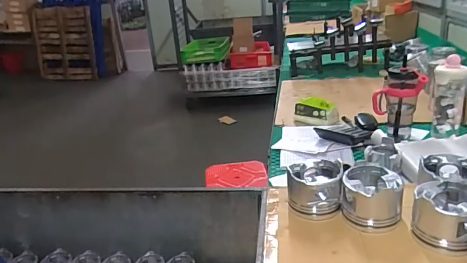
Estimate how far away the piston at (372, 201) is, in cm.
70.7
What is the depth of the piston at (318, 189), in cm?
75.7
